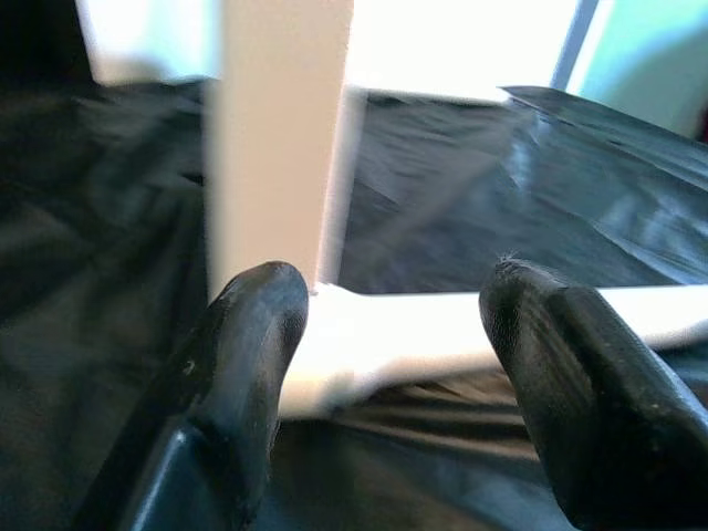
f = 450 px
What depth does the camera see the spot at (226, 289) at? Measure in cm. -> 8.0 cm
The spot at (635, 279) to the spot at (604, 40), how far? Measure in cm. -> 69.3 cm
Is the camera more than 30 cm away from the spot at (604, 40)? Return a boolean. -> true
Could you figure out which of the spot at (635, 279) and the spot at (448, 455) is farther away? -> the spot at (635, 279)
Looking at this photo, what's the depth of the spot at (624, 470)? Measure in cm. -> 5.8 cm
Compare the spot at (462, 176) with the spot at (382, 486): which one is closer to the camera? -> the spot at (382, 486)
